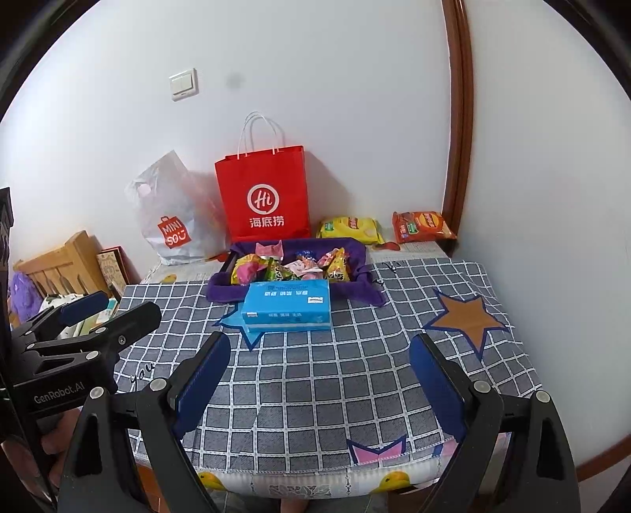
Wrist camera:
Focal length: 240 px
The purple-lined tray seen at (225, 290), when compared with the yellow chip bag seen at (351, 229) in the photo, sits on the left.
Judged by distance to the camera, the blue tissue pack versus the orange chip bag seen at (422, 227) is closer.
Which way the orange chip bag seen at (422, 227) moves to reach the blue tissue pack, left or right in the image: left.
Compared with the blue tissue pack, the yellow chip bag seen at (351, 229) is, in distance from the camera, farther.
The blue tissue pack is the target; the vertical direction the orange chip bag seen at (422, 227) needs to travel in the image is down.
